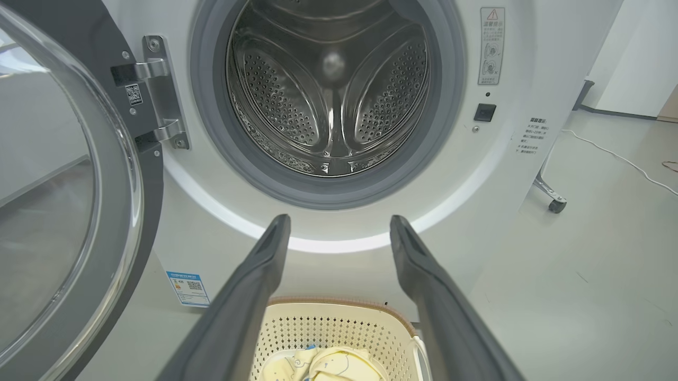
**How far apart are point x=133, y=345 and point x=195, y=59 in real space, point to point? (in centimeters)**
53.9 cm

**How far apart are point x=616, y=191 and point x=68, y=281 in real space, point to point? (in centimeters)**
174.4 cm

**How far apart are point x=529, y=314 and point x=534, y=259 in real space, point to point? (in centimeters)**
21.6 cm

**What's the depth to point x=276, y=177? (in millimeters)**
379 mm

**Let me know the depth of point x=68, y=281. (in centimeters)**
21.3 cm

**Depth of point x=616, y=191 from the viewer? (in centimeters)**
111.8 cm

